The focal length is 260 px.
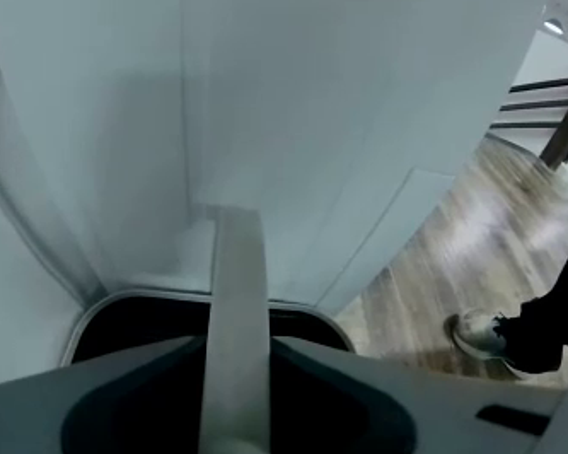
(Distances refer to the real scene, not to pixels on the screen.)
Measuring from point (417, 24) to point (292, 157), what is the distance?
0.279ft

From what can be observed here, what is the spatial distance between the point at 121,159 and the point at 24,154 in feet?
0.215

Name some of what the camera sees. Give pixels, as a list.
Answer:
- thin grey strap handle [237,294]

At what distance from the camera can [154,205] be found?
0.148 m

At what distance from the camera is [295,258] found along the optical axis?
0.199 m

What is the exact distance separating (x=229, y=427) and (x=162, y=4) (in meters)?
0.156

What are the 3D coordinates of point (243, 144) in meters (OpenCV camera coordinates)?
(-0.020, -0.042, 0.125)

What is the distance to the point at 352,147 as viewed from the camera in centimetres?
13.1

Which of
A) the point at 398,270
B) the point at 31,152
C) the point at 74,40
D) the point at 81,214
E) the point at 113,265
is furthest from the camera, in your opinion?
the point at 398,270

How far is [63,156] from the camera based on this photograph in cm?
11.2

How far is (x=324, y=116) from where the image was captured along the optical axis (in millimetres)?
118

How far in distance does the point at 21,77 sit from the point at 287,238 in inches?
7.30

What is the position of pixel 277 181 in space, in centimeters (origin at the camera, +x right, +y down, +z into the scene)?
(-0.4, -2.6, 14.4)

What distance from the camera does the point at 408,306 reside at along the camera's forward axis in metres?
0.545

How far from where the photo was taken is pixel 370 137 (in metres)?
0.127

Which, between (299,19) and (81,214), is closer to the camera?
(299,19)

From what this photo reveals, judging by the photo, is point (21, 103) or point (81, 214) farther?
point (81, 214)

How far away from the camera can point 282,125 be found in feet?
0.391
